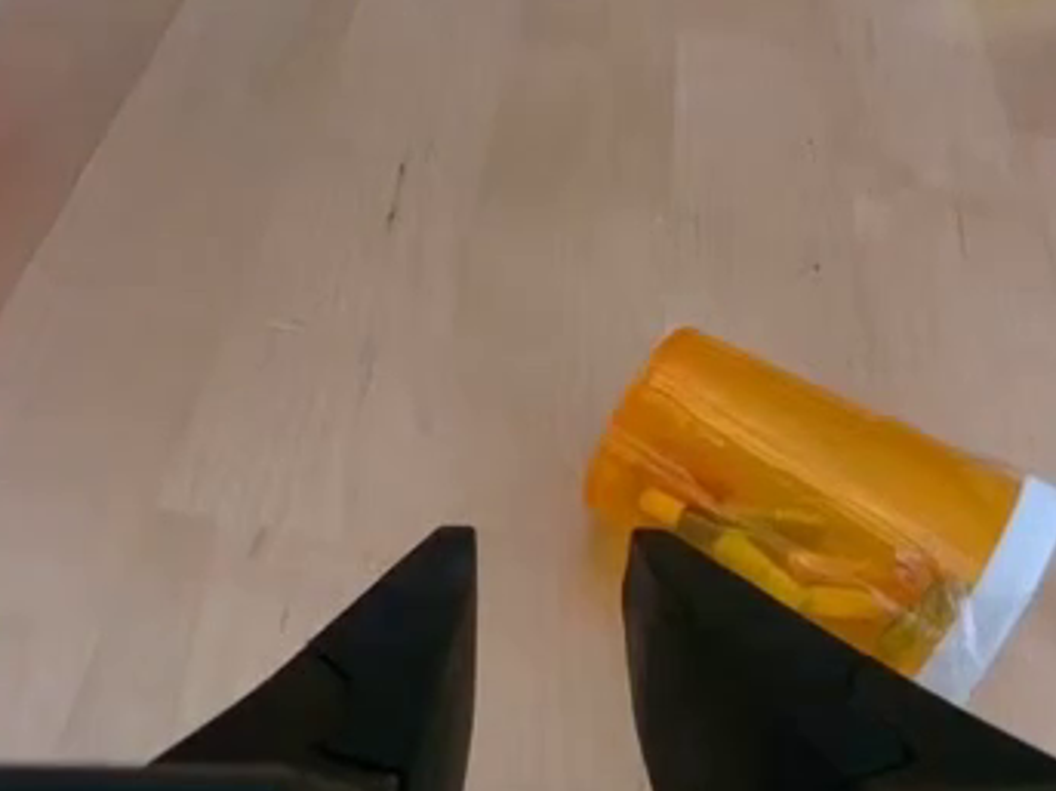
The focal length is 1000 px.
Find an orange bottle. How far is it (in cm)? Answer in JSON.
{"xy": [805, 509], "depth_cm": 15.6}
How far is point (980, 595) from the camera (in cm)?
14.4
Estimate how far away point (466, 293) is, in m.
0.21
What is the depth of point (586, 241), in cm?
22.6
